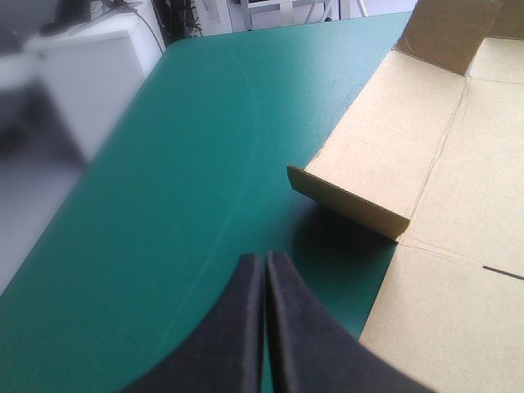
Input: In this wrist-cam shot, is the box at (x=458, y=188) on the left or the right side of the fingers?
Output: Right.
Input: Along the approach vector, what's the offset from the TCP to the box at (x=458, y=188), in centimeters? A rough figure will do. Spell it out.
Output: Twenty-three centimetres.
